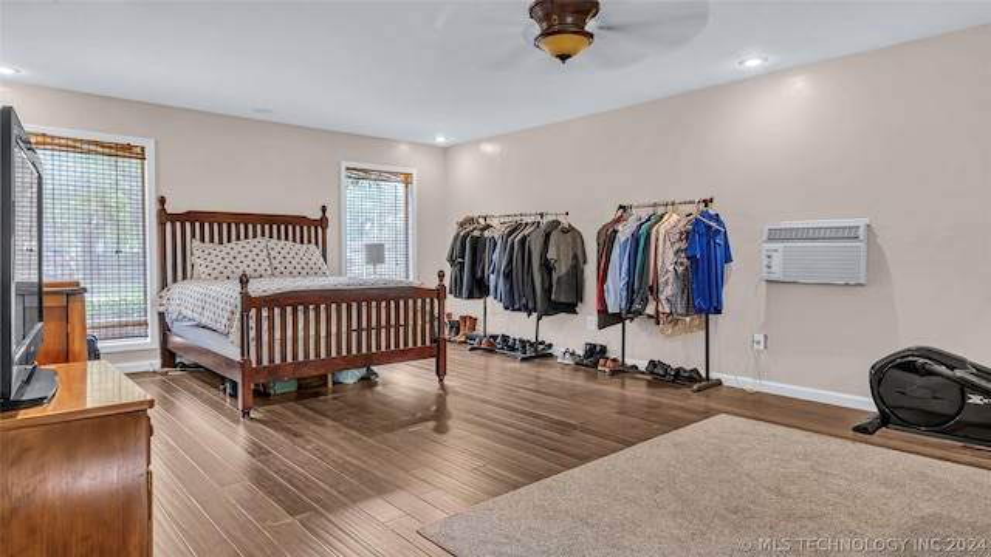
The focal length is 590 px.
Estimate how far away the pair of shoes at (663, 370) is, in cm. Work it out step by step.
Edge pixels: (645, 365), (677, 375)
Actual span ≈ 28.2 cm
Span in the image = √((677 − 645)² + (375 − 365)²) = 34 px
Distance = focal length × actual span ÷ span in the image = 590 × 28.2 ÷ 34 = 489.4 cm
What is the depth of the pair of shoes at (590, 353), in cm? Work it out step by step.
Edge pixels: (575, 355), (607, 355)
Actual span ≈ 31.1 cm
Span in the image = 607 − 575 = 32 px
Distance = focal length × actual span ÷ span in the image = 590 × 31.1 ÷ 32 = 573.4 cm
